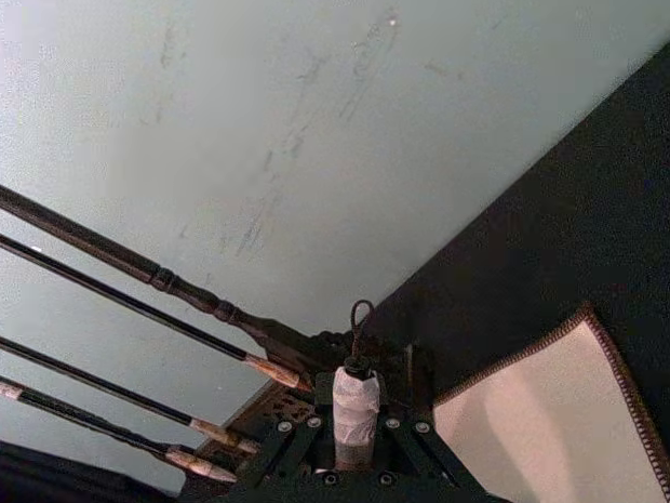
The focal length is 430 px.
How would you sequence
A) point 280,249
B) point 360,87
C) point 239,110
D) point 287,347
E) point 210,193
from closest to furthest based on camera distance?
point 287,347
point 360,87
point 239,110
point 210,193
point 280,249

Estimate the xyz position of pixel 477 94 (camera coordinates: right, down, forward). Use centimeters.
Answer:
(10.5, -11.6, 31.4)

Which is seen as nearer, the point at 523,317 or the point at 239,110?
the point at 523,317

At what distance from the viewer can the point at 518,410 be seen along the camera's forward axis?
0.24m

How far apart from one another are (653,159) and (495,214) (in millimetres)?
122

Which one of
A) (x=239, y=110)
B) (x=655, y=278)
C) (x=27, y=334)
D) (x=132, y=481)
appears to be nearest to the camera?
(x=655, y=278)

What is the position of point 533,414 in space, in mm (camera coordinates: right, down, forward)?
(106, 87, 227)

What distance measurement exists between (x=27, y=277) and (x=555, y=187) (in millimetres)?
591

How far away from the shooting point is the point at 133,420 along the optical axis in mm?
770

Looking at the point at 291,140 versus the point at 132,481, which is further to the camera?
the point at 132,481

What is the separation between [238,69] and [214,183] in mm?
112

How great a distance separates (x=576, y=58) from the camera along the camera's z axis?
0.952 feet

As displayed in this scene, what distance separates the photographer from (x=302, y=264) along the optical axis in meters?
0.45

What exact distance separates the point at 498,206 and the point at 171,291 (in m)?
0.26

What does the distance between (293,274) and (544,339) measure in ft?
0.91

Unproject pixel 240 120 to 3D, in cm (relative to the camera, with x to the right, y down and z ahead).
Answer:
(-7.8, -10.8, 35.1)

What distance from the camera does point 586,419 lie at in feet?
0.66

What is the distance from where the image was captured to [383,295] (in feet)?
1.53

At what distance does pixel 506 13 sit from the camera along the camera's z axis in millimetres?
278

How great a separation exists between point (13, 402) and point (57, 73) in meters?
0.71

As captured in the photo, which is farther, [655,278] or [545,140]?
[545,140]

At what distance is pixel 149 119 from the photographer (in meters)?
0.36

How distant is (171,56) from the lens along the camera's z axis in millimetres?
322
